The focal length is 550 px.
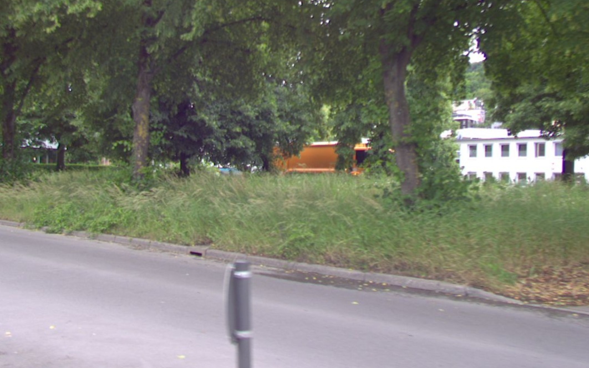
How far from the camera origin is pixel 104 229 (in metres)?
12.5

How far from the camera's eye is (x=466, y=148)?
235 ft

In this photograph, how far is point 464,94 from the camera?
12.3 metres

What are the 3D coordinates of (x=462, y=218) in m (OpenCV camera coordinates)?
(2.53, 0.50, 8.78)

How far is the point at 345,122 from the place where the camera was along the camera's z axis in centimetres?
2757

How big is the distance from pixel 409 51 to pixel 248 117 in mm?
15374

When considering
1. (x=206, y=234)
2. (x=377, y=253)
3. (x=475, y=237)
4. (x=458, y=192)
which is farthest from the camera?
(x=206, y=234)

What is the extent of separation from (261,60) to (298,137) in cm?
1184

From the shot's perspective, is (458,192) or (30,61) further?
(30,61)

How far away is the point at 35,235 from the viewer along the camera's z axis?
1360 cm

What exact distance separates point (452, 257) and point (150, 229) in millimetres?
6658

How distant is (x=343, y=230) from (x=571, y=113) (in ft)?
48.2

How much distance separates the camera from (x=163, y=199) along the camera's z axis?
12330mm

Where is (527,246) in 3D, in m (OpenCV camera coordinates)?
(3.45, 0.91, 8.72)

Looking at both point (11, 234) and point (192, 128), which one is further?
point (192, 128)

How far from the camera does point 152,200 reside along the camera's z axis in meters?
12.0

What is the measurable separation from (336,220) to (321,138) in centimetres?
2429

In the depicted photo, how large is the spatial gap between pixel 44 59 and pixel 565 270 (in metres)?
16.1

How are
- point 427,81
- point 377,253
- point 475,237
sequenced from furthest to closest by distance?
point 427,81
point 377,253
point 475,237

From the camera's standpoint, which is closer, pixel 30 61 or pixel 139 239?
pixel 139 239

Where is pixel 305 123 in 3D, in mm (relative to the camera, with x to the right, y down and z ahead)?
(501, -2966, 28095)

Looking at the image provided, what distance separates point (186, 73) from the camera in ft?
56.3

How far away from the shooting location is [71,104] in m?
17.6
